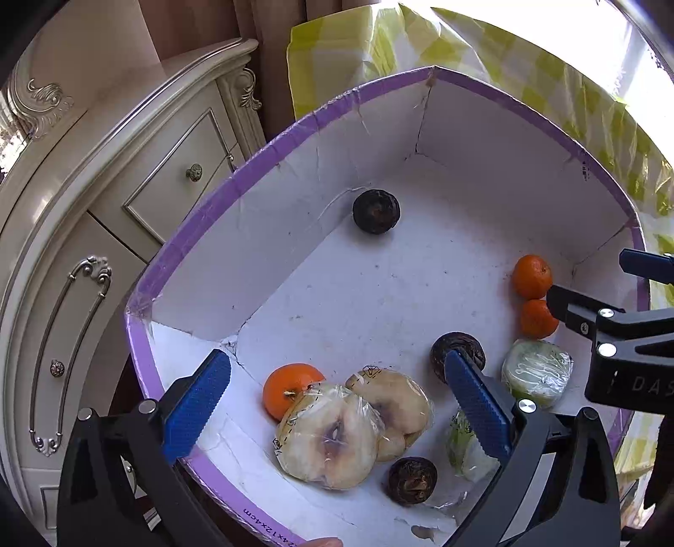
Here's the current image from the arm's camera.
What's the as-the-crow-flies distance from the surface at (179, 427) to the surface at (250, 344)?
139 mm.
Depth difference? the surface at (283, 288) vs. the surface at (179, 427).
156 mm.
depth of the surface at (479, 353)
166 mm.
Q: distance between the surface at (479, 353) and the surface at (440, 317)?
47 mm.
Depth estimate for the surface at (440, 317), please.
202 mm.
